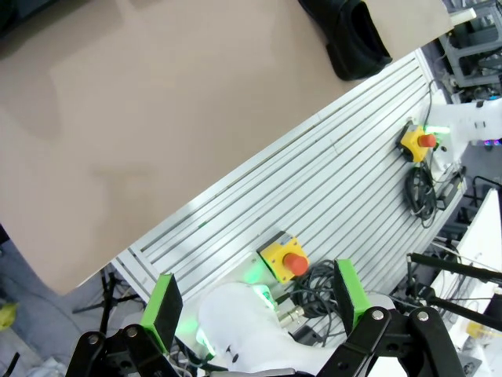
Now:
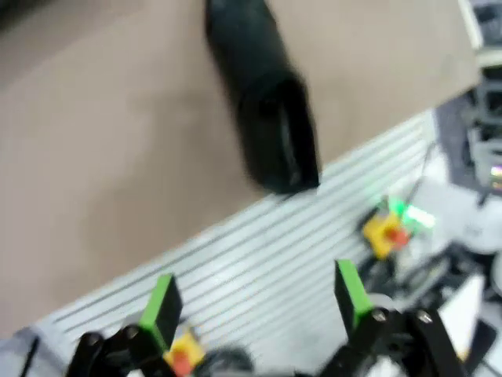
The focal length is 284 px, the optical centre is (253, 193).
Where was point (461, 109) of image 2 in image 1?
[441, 76]
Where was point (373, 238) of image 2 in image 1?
[412, 144]
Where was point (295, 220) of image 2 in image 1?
[353, 135]
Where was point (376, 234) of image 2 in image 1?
[413, 141]
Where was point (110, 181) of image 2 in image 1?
[251, 71]
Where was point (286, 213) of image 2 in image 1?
[346, 129]
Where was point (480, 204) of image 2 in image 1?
[479, 106]
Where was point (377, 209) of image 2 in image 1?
[407, 127]
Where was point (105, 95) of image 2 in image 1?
[240, 15]
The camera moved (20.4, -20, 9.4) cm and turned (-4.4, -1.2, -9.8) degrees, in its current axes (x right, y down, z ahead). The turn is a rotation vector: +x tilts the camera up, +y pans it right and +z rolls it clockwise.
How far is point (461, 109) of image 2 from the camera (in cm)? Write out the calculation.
Same point in image 1: (441, 76)
Lens distortion: too large to triangulate
Depth by eye ≈ 172.5 cm
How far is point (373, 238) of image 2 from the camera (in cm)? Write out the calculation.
Same point in image 1: (412, 144)
Lens distortion: too large to triangulate
Depth by eye ≈ 56.7 cm
